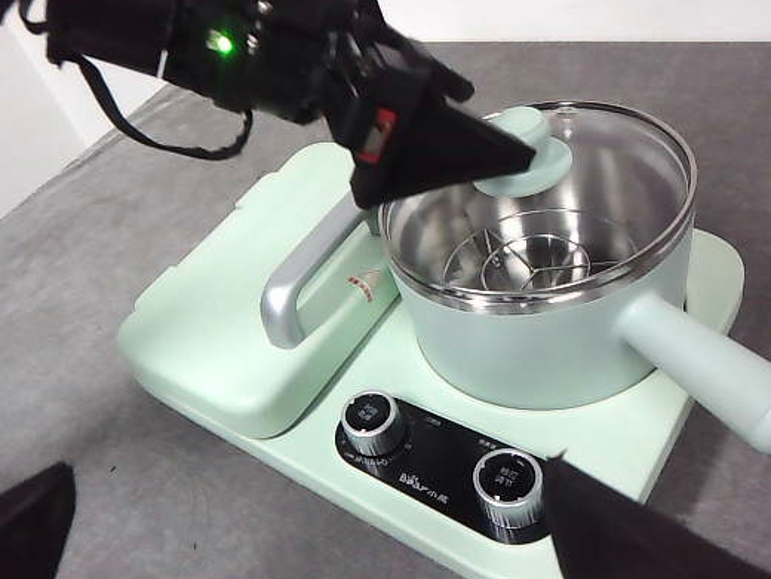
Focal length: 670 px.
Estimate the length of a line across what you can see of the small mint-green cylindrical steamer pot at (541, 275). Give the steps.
Physical size: about 14.2 cm
Edge pixels: (427, 358), (687, 262)
Size in the image = sqrt((687 - 427)^2 + (358 - 262)^2) = 277 px
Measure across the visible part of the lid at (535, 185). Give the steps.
Physical size: about 9.7 cm
Edge pixels: (517, 107), (563, 302)
Size in the image = sqrt((563 - 517)^2 + (302 - 107)^2) = 200 px
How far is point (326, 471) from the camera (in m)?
0.388
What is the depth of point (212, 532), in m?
0.452
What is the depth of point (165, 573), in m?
0.442
